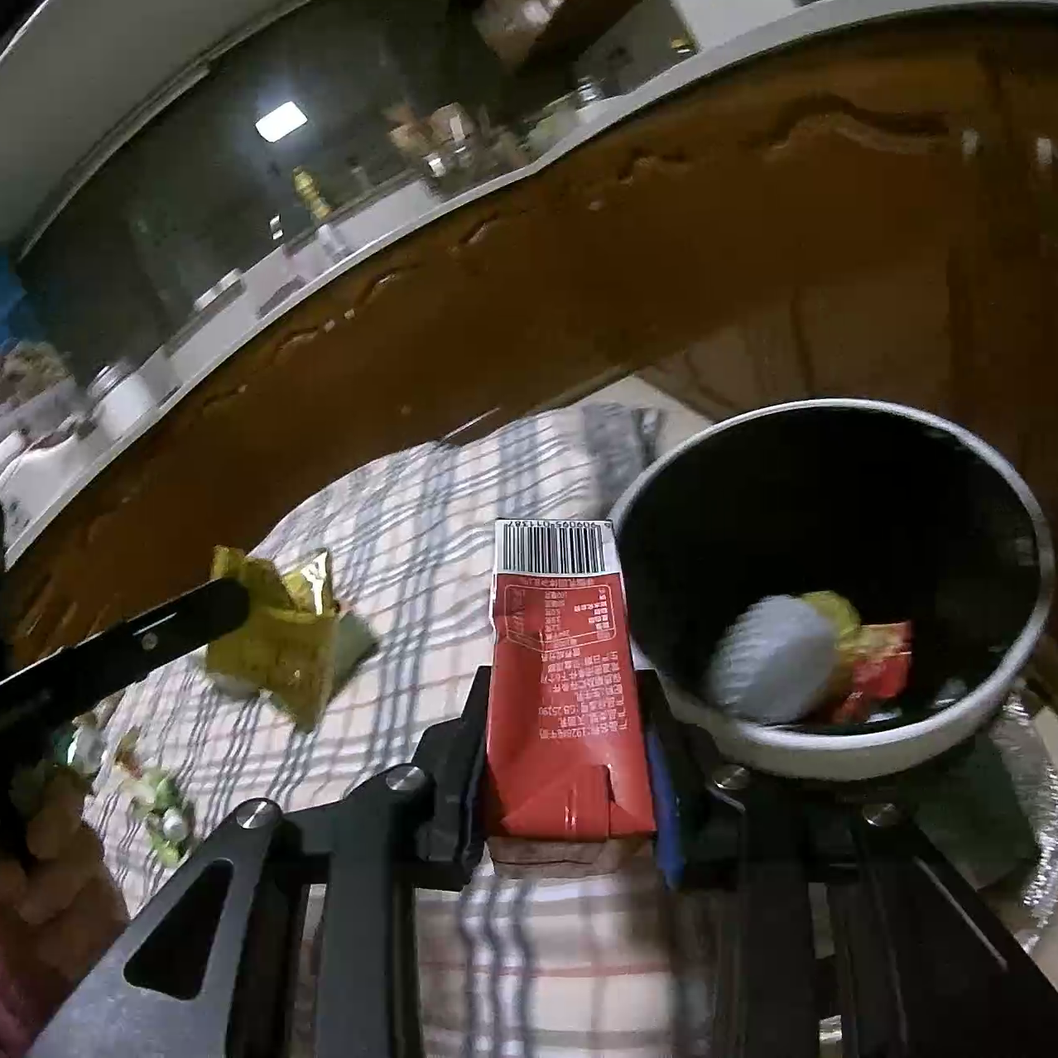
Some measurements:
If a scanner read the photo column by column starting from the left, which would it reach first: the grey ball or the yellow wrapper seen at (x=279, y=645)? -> the yellow wrapper
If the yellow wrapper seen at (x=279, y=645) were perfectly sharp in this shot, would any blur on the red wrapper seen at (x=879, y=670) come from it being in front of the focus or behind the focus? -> behind the focus
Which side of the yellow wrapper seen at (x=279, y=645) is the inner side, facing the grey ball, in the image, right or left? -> right
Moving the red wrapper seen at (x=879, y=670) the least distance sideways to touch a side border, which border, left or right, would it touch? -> right
